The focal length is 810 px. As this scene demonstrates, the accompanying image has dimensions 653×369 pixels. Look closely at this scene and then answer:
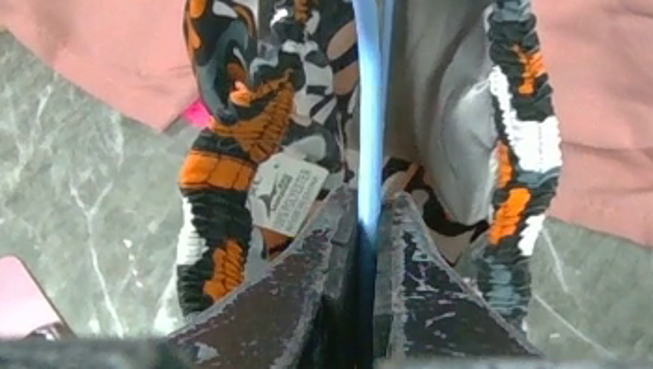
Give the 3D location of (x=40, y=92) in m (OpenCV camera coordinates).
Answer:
(-0.210, -0.070, 0.617)

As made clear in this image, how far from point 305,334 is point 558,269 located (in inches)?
18.95

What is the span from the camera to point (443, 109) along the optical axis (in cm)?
18.7

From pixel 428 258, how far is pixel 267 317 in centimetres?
2.6

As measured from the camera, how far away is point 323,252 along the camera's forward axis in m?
0.108

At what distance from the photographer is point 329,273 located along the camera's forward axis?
10.0cm

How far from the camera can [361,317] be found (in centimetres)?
10.0

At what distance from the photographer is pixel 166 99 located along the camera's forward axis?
588mm

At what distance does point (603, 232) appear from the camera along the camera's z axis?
54.0 cm

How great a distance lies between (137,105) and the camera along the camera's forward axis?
1.936 ft

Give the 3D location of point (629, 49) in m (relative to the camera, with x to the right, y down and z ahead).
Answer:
(0.194, -0.086, 0.491)

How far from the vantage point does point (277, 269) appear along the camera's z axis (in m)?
0.103

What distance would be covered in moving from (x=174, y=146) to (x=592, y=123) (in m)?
0.295

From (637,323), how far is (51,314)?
378 mm

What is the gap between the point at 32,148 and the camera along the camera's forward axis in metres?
0.600

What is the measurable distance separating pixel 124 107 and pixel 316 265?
1.679 feet

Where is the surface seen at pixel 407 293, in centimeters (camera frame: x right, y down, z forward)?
(1.0, 1.2, 9.4)

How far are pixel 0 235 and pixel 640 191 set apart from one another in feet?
1.433
